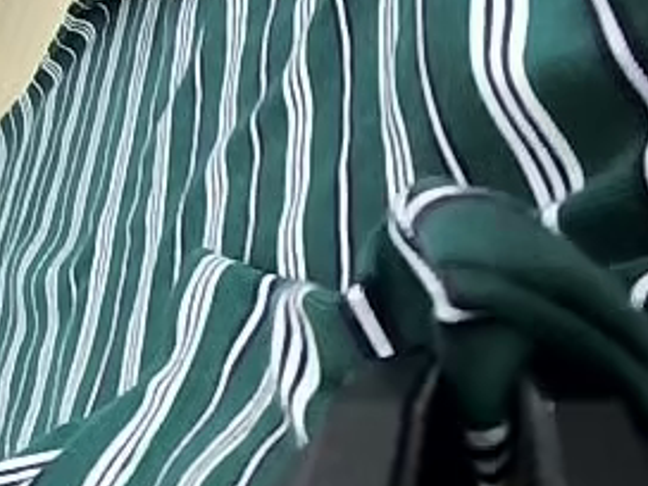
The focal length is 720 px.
**Question:** How far does the spot at pixel [446, 167] lie from the point of view of this shot? In centimetres, please.
**Answer:** 13.0cm.

**Question:** Can you tell how much farther the camera is from the spot at pixel [341, 356] than from the spot at pixel [389, 420]? In centimetres, please.
**Answer:** 3.5cm.

**Question:** Would you say the spot at pixel [318, 441] or the spot at pixel [79, 46] is farther from the camera?
**Answer:** The spot at pixel [79, 46].

**Question:** closer to camera: the spot at pixel [587, 275] or the spot at pixel [379, 41]?
**Answer:** The spot at pixel [587, 275].

**Question:** For the log: distance between the spot at pixel [79, 46] and the spot at pixel [446, 167]? In centimetres, please.
**Answer:** 34.5cm.

